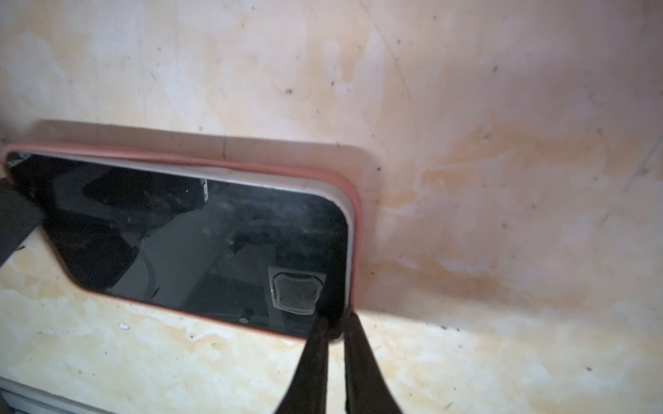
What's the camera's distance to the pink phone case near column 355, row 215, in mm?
I'd say 85 mm.
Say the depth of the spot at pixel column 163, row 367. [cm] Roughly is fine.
Its depth is about 15 cm.
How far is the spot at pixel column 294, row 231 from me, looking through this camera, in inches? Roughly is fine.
Looks like 3 in.
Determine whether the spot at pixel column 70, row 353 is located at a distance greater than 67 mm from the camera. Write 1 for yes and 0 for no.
1
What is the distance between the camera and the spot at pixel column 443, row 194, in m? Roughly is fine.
0.08 m from the camera.
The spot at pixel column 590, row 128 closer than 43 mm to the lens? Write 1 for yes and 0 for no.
0
